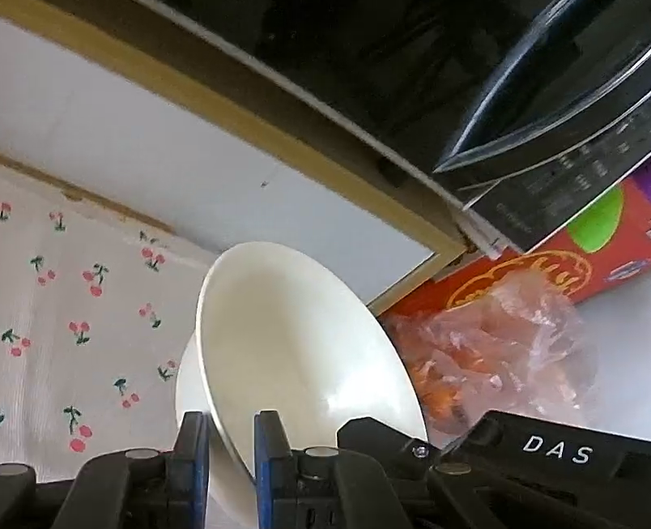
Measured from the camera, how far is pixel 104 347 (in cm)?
24.5

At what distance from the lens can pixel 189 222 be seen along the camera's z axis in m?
0.342

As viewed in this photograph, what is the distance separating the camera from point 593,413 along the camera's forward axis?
682 millimetres

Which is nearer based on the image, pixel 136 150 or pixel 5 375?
pixel 5 375

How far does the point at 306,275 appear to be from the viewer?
22.7 cm

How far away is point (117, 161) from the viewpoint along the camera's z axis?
297 mm

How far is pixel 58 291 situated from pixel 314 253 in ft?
0.613

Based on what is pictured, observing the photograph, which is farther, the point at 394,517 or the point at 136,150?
the point at 136,150

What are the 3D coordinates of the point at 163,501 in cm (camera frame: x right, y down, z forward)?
(-2.7, 4.1, 9.5)

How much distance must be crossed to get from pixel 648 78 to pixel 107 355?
282mm

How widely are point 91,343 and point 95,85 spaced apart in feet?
0.402

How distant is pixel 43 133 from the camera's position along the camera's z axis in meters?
0.269

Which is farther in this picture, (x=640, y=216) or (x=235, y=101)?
(x=640, y=216)

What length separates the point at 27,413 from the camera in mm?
196

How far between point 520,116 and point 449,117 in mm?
40

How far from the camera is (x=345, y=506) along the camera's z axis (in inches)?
3.26

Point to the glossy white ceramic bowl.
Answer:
(299,353)

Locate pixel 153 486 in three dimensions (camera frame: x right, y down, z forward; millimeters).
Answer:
(-29, 39, 97)
